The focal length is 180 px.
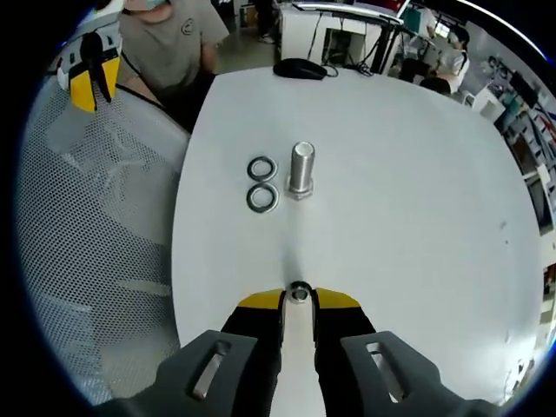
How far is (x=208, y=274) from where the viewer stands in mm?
167

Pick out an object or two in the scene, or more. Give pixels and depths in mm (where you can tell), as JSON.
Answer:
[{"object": "slim metal bolt", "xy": [299, 293], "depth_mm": 120}, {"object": "black computer mouse", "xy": [301, 68], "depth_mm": 286}, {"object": "grey shirt", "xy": [169, 39]}, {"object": "upright threaded stud", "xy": [301, 169], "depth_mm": 158}]

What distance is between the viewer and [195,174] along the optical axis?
0.702ft

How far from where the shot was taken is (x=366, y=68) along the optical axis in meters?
0.330

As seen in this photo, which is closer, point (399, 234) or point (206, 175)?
point (399, 234)

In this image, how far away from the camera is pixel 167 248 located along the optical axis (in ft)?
0.659

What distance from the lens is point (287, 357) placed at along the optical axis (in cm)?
13.5

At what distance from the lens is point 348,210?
196 mm

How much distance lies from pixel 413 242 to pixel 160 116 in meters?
0.372

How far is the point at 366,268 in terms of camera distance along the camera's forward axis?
0.563 feet

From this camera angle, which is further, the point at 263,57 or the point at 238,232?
the point at 263,57

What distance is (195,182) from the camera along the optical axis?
0.209 m

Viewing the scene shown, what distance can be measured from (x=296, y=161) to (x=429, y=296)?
8.61 inches

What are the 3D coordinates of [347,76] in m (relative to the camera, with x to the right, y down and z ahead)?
(0.132, -0.300, 0.326)

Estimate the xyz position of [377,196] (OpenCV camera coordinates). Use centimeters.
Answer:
(10.6, -1.4, 20.5)

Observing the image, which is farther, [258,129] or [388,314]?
[258,129]

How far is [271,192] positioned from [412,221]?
176 mm

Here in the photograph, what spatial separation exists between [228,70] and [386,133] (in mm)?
2488
